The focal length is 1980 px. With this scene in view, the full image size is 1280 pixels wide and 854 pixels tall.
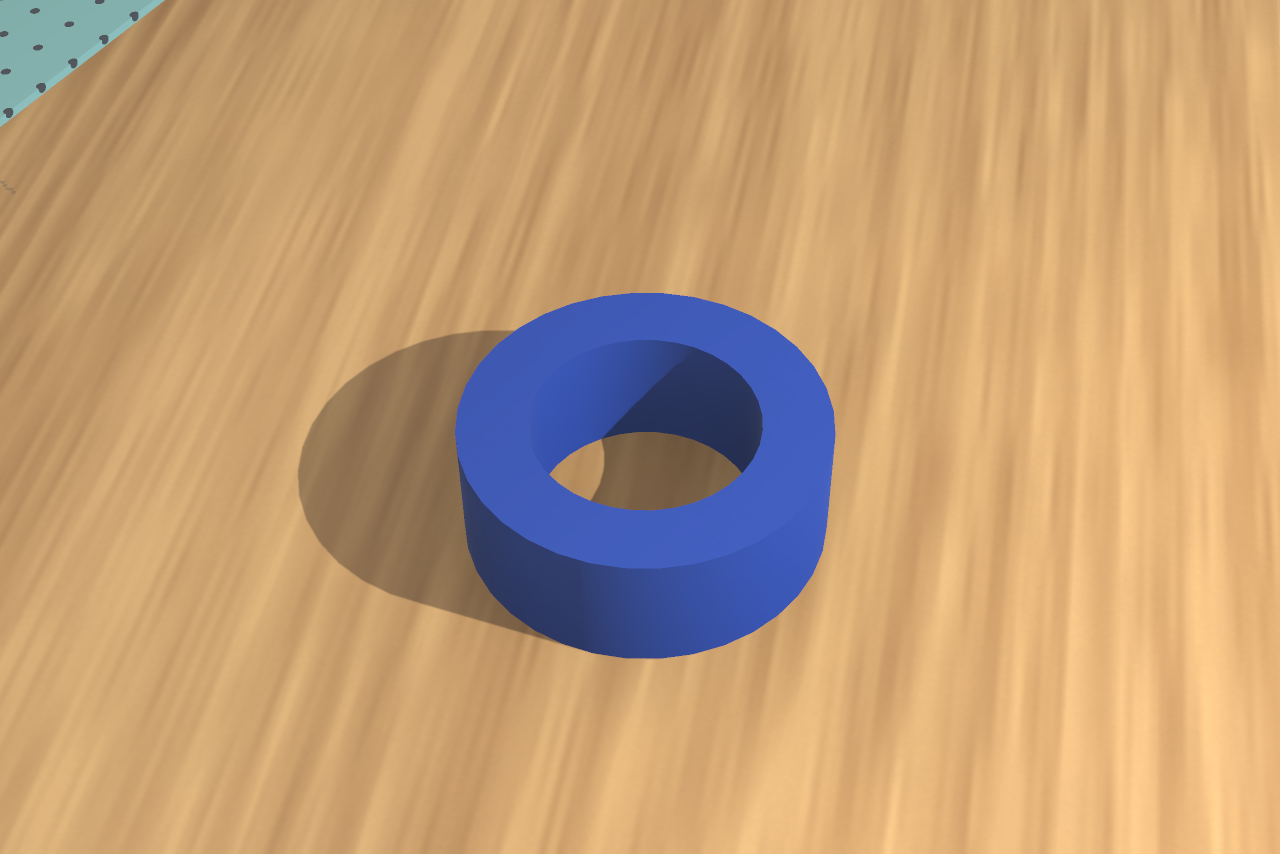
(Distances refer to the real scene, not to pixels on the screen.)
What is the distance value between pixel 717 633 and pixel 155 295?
0.368ft

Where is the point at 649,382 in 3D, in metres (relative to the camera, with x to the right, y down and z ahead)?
(0.001, -0.006, 0.287)

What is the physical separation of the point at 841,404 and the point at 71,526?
0.373 ft

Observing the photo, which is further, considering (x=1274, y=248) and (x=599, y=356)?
(x=1274, y=248)

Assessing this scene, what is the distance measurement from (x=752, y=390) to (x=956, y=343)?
0.157 ft

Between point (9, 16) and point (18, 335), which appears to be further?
point (9, 16)

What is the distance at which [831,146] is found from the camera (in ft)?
1.12

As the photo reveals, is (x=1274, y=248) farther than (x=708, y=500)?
Yes

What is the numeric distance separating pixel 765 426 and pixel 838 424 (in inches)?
1.15

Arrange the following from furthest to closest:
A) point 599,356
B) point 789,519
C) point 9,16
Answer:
1. point 9,16
2. point 599,356
3. point 789,519

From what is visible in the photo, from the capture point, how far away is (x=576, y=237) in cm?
32.5

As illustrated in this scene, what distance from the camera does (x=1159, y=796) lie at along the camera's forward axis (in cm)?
25.0

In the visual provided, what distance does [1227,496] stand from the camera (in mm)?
285

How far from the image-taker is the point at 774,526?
257 millimetres

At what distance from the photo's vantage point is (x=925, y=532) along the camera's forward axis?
281 millimetres

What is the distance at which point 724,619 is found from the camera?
0.26 m

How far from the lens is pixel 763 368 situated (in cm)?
27.6

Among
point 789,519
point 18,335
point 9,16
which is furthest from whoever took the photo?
point 9,16

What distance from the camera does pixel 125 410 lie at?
0.978 ft

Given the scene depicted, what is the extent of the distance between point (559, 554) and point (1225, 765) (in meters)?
0.09

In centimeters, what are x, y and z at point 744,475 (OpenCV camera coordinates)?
(1.4, 0.6, 26.3)

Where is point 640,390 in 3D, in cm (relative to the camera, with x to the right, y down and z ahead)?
(0.0, -0.5, 28.8)

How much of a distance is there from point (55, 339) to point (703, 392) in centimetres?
10.3
